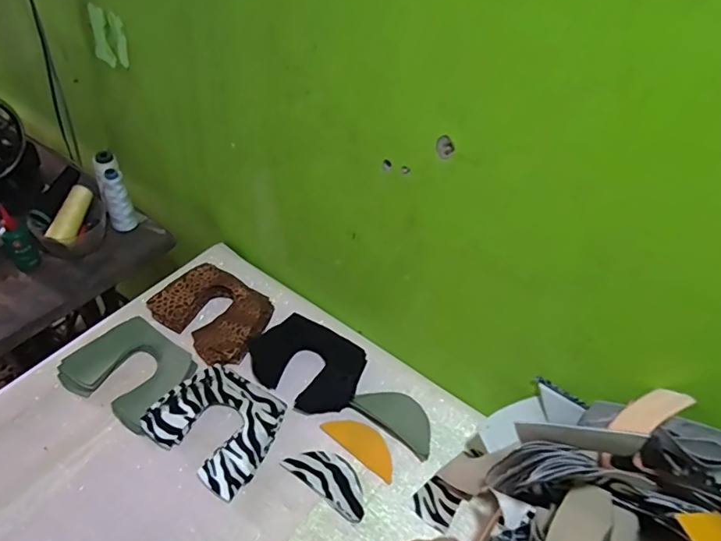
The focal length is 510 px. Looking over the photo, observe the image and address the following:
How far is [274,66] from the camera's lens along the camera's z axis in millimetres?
607

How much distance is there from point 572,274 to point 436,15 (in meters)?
0.281

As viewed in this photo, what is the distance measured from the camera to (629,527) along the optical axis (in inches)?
18.15

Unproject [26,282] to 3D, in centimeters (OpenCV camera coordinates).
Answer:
(-54.8, 2.0, 77.5)

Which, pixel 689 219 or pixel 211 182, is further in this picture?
pixel 211 182

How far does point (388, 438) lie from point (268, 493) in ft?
0.562

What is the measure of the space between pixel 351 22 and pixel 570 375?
44.2cm

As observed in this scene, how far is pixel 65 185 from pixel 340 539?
28.70 inches

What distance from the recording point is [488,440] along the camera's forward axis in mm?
607

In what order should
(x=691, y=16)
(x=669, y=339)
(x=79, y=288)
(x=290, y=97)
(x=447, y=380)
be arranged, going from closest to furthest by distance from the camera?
(x=691, y=16) < (x=669, y=339) < (x=290, y=97) < (x=447, y=380) < (x=79, y=288)

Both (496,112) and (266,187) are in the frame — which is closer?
(496,112)

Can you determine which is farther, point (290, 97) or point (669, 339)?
point (290, 97)

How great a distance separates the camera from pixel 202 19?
0.662 metres

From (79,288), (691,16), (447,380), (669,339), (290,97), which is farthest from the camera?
(79,288)

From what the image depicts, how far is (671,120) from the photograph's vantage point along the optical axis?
433mm

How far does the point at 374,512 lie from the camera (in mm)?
585

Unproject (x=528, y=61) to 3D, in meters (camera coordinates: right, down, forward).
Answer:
(0.137, -0.172, 0.466)

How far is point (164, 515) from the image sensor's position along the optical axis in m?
0.567

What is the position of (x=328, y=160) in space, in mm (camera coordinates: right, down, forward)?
(-42, -132, 638)

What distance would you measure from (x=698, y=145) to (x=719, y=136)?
0.014 meters

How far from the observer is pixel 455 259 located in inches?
24.35

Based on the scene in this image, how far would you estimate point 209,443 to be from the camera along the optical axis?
615mm

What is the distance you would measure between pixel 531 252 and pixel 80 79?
0.818 meters
